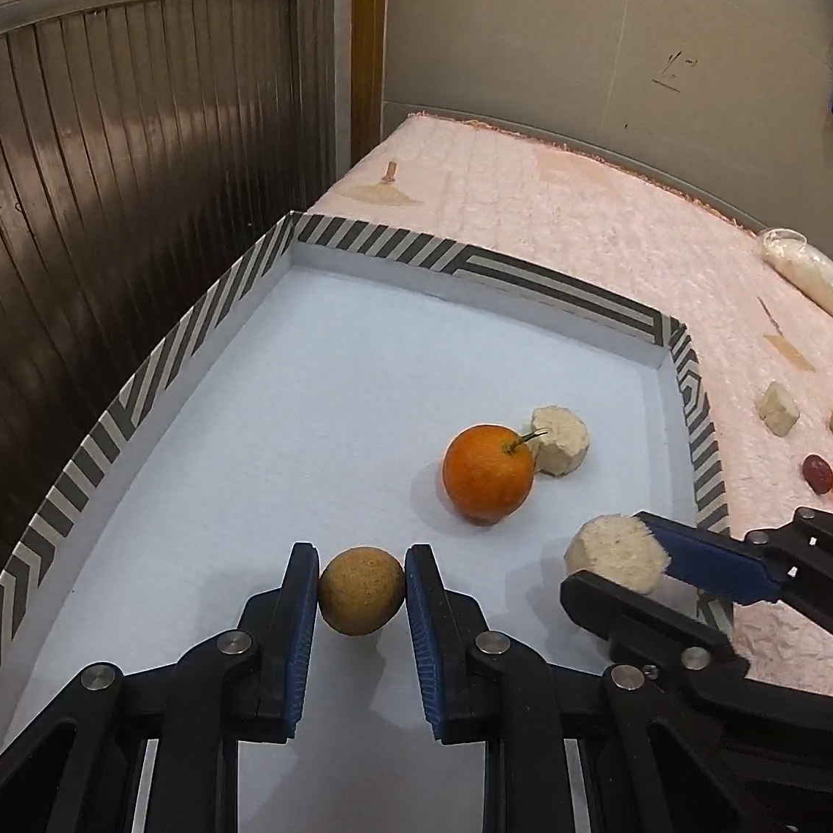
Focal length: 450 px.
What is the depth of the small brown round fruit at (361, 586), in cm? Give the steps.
Physical size ~ 2.4 cm
Endpoints: (361, 546), (361, 636)
Size in the image = 636 - 546 = 90 px
Depth = focal length * physical size / size in the image = 450 * 2.4 / 90 = 12.0 cm
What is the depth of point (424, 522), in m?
0.16
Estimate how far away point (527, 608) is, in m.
0.14
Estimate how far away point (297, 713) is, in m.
0.07
